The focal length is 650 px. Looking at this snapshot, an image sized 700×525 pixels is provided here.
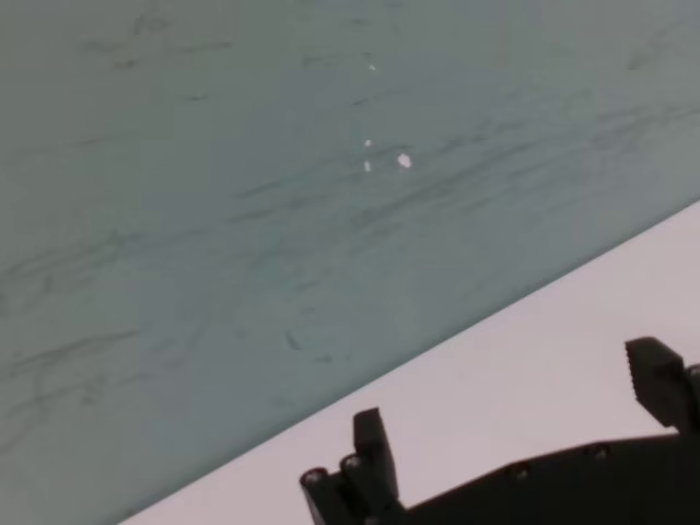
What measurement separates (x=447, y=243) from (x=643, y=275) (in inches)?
5.48

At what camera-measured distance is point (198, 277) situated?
1.147 feet

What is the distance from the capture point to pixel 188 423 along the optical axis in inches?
14.26

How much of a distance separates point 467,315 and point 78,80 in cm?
27.7

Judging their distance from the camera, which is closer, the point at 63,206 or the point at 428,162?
the point at 63,206

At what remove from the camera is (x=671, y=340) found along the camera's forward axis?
370 millimetres

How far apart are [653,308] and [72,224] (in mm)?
333

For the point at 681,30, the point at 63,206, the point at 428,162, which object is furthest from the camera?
the point at 681,30

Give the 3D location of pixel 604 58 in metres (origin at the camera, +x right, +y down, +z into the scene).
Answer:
(0.175, -0.154, 0.471)

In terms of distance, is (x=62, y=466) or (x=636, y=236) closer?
(x=62, y=466)

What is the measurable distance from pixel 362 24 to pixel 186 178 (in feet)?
0.436

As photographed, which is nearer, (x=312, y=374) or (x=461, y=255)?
(x=312, y=374)

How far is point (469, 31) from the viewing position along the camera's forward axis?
409 millimetres

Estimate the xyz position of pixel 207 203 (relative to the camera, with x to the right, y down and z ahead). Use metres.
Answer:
(-0.079, -0.037, 0.345)

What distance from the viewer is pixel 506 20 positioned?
0.422 m

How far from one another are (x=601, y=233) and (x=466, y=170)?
0.143 metres

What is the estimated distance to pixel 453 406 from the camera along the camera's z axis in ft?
1.199

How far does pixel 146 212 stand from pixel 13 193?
5.8cm

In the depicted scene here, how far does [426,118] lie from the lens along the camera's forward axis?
0.404 meters

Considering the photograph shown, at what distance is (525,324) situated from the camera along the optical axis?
43.1cm

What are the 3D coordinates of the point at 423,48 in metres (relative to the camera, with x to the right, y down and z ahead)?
(0.039, -0.135, 0.394)

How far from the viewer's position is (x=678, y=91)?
518mm

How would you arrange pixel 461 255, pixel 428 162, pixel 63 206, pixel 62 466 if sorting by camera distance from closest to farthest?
1. pixel 63 206
2. pixel 62 466
3. pixel 428 162
4. pixel 461 255
